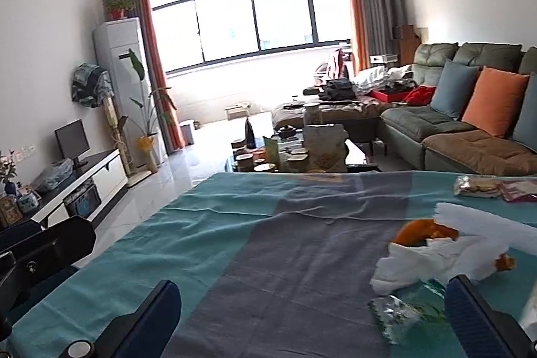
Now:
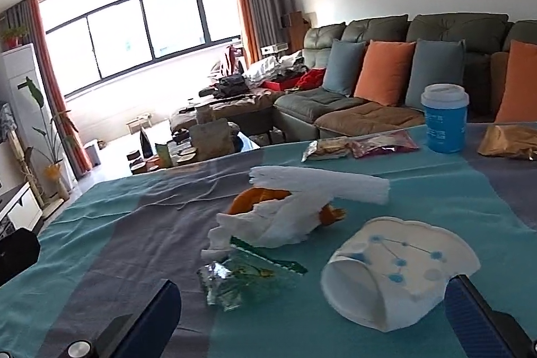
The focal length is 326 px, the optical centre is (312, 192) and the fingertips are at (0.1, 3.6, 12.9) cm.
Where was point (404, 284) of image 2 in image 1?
out of view
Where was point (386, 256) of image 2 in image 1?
out of view
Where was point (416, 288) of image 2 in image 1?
out of view
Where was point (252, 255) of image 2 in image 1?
[438, 296]
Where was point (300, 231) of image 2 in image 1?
[478, 276]
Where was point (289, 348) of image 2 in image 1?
out of view
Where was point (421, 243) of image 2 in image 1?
out of view
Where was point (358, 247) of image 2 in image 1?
out of view
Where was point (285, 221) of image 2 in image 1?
[468, 265]
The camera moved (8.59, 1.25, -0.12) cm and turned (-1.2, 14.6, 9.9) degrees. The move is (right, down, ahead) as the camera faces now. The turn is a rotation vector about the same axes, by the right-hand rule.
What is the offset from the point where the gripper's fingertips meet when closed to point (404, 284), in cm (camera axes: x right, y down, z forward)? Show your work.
In image 1: out of view, so can't triangulate
Estimated depth ~ 16.1 cm
Right of the camera ~ 4.8 cm
Down from the camera ~ 4.8 cm
From the fingertips = (right, down, depth) - fingertips = (4.8, 4.8, 16.1) - (0.1, 3.6, 12.9) = (4.7, 1.2, 3.2) cm
Would the fingertips close on that exact spot? no
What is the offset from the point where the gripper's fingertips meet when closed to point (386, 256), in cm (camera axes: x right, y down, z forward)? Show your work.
In image 1: out of view, so can't triangulate
Estimated depth ~ 18.5 cm
Right of the camera ~ 4.4 cm
Down from the camera ~ 3.7 cm
From the fingertips = (right, down, depth) - fingertips = (4.4, 3.7, 18.5) - (0.1, 3.6, 12.9) = (4.3, 0.1, 5.6) cm
Would the fingertips close on that exact spot? no
